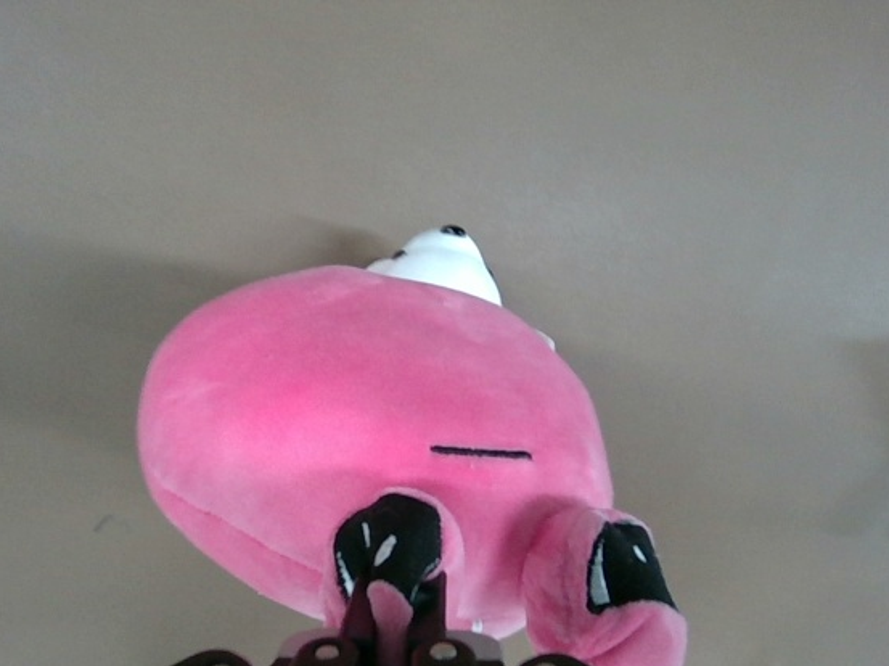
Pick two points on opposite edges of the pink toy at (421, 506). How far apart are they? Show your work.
Actual span ≈ 12.6 cm
Opposite edges: (248, 582), (599, 429)
Span in the image = √((599 − 248)² + (582 − 429)²) = 383 px
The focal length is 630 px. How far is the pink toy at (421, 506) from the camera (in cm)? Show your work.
Depth = focal length × actual span / span in the image = 630 × 12.6 / 383 = 20.7 cm
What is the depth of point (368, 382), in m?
0.20
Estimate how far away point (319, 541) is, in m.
0.18
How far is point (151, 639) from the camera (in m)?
0.56
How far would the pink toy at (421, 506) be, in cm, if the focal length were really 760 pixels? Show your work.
Depth = focal length × actual span / span in the image = 760 × 12.6 / 383 = 25.0 cm
